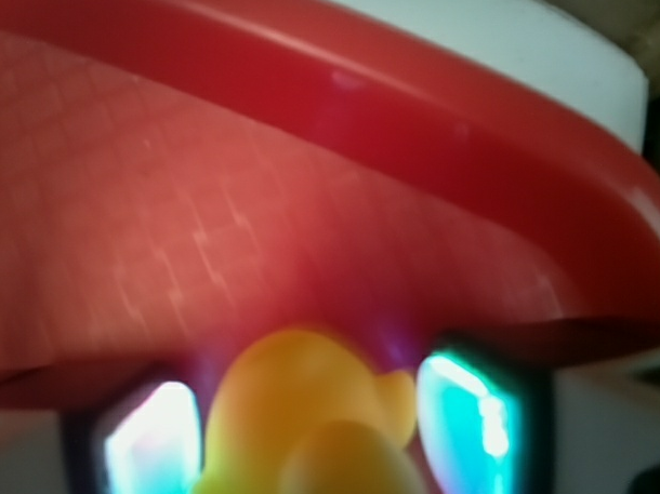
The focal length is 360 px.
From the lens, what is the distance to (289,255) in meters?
0.074

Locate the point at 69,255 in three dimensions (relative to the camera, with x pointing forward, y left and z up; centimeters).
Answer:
(6.7, 5.2, -0.2)

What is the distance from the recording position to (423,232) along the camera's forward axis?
79 millimetres

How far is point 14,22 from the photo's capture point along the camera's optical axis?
0.221ft

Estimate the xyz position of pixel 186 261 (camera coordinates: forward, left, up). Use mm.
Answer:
(71, 29, -3)

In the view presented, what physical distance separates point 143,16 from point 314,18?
32 mm

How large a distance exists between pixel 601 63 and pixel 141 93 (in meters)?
0.118

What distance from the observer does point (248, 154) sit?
7.5 centimetres

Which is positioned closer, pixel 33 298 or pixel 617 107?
pixel 33 298

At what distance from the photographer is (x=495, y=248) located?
81 millimetres

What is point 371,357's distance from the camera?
7.4cm

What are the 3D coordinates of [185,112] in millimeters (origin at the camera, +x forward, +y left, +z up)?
(74, 31, 29)

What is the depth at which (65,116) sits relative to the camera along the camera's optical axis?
0.070 meters

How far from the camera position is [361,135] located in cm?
7.3

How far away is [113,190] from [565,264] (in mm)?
101

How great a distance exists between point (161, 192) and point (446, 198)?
0.061 m

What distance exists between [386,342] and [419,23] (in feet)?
0.249

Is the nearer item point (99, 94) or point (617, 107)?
point (99, 94)

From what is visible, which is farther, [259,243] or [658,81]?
[658,81]

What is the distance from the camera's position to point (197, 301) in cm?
7.0

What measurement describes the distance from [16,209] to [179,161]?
0.035 metres
